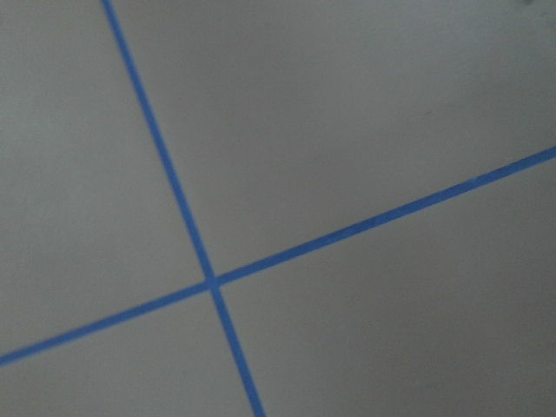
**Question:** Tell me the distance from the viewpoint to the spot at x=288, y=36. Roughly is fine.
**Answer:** I'd estimate 16 inches.

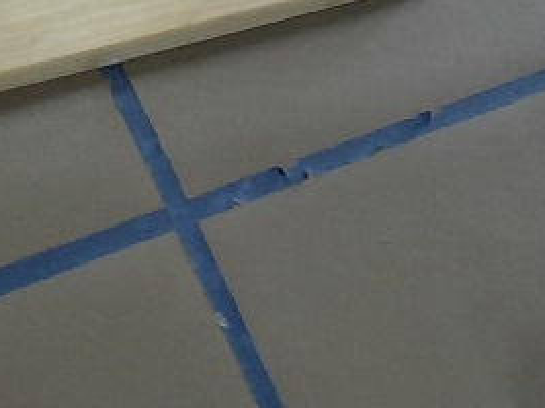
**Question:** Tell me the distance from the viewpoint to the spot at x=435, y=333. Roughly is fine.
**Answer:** I'd estimate 16 inches.

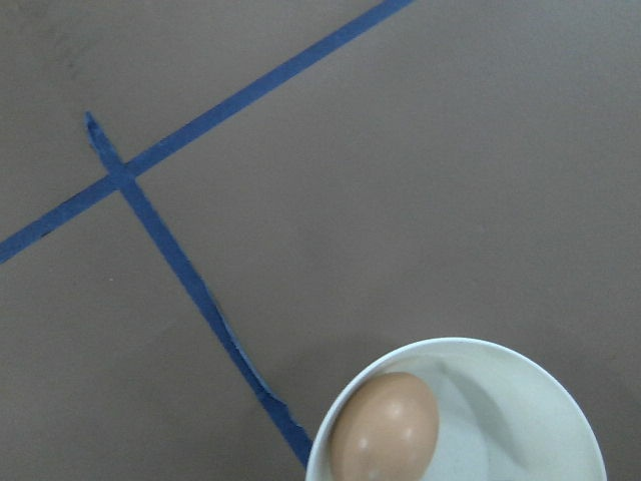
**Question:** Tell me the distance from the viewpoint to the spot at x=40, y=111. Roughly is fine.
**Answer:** I'd estimate 10 inches.

